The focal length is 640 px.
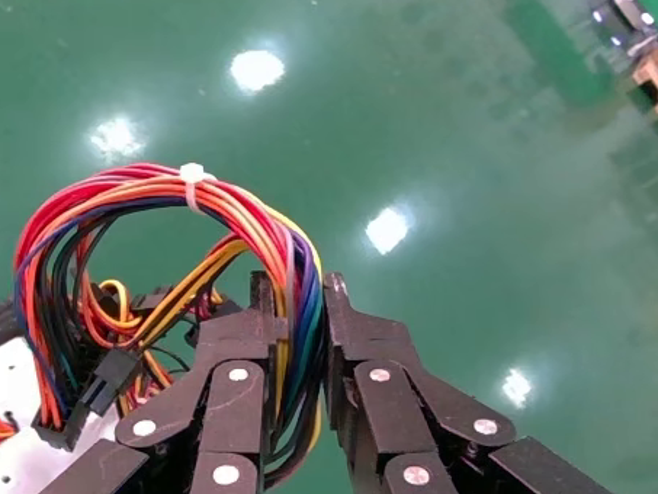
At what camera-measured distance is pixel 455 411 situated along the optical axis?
0.106m

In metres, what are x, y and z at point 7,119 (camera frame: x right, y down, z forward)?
(-0.784, -0.312, 1.484)

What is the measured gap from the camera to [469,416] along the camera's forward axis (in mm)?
105

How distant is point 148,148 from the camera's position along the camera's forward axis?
5.659 ft

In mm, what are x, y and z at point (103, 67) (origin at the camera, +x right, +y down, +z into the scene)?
(-640, -509, 1766)

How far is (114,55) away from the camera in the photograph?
5.930 feet

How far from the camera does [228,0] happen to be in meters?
2.281

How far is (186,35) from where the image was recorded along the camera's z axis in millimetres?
2049

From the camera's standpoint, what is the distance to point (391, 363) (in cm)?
11.8

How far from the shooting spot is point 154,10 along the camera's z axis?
2005mm

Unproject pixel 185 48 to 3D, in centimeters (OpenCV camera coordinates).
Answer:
(-46.1, -62.8, 201.3)

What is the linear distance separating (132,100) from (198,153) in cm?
23.4

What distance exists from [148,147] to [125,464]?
5.691ft

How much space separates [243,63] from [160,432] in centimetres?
217.9

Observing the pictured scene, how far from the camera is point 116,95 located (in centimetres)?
174.2
